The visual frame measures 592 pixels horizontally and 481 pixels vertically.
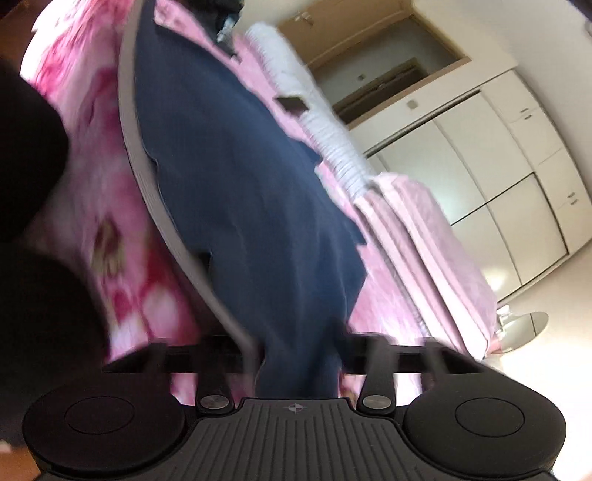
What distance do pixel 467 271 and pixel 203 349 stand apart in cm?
87.4

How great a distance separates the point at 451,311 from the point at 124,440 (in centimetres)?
81.7

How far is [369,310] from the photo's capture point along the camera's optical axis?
0.495 m

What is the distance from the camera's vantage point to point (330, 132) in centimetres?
94.0

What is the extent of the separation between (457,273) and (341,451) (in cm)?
83.1

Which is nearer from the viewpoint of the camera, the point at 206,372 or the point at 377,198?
the point at 206,372

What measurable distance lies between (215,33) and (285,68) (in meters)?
0.393

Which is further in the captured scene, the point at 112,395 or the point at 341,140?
the point at 341,140

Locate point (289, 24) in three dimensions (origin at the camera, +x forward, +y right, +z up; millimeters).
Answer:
(1617, -84, 1816)

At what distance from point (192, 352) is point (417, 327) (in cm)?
80.2

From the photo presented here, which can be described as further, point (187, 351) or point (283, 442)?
point (187, 351)

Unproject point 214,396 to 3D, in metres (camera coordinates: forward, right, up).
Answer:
(0.059, -0.021, -0.034)

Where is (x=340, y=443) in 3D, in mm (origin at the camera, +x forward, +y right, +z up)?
(44, 8, -37)

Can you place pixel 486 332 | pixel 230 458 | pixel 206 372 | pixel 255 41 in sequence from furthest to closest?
pixel 255 41, pixel 486 332, pixel 206 372, pixel 230 458

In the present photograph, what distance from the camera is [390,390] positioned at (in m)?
0.062

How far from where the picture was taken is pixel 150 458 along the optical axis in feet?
0.116

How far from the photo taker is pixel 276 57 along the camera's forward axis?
0.931 metres

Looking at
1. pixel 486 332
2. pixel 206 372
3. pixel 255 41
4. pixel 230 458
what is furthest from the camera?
pixel 255 41

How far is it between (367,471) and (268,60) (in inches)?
47.59

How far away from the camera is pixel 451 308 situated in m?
0.698

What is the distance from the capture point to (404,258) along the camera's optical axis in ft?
2.608

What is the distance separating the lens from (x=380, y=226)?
83.2 cm

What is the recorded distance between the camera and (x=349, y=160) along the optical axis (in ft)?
3.046
